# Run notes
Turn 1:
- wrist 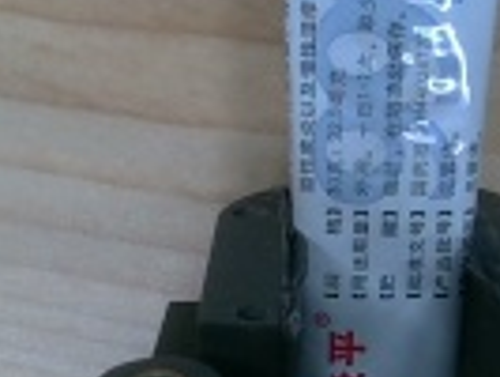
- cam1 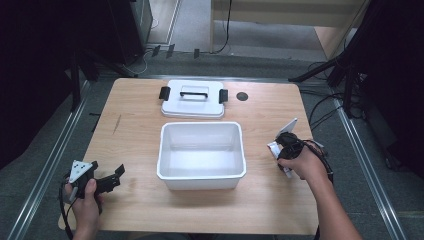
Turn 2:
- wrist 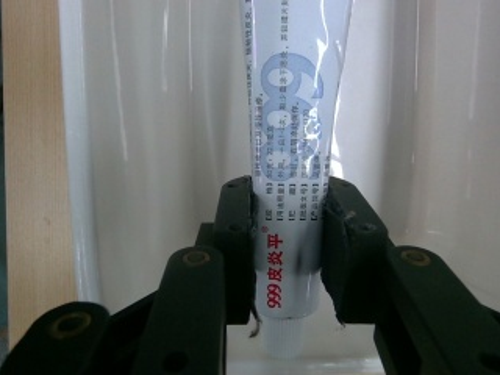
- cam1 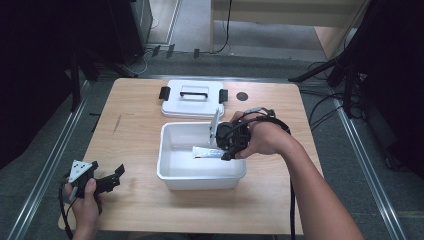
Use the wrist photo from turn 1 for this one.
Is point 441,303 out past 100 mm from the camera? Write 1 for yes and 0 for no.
0
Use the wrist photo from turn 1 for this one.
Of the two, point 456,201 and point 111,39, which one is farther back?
Looks like point 111,39.
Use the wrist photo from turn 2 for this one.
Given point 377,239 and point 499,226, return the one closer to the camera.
Going with point 377,239.
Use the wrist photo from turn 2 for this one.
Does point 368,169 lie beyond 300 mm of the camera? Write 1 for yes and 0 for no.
0
